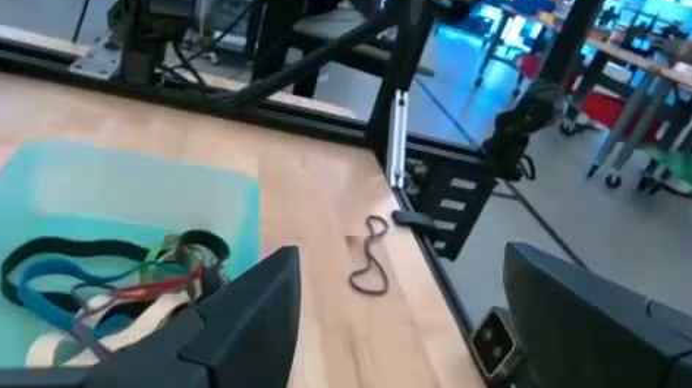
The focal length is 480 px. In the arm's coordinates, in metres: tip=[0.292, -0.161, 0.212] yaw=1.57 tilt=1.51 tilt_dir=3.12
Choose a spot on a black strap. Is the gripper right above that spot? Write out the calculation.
Black strap: pixel (44, 245)
Spot straight below the gripper: below the image
Error right in the image: about -0.189 m
Error up in the image: about 0.212 m
Image right, in the arm's axes = (cos(yaw), sin(yaw)) = (cos(1.57), sin(1.57)) = (0.001, 1.000)
Image up, in the arm's axes = (-sin(yaw), cos(yaw)) = (-1.000, 0.001)
Move = error right * image right + error up * image up = -0.189 * (0.001, 1.000) + 0.212 * (-1.000, 0.001) = (-0.212, -0.189) m
Goal = tip + move = (0.292, -0.161) + (-0.212, -0.189) = (0.080, -0.350) m
Distance to move = sqrt((-0.212)^2 + (-0.189)^2) = 0.284 m
Lined up (within 0.02 m)? 0.284 >= 0.02, so no
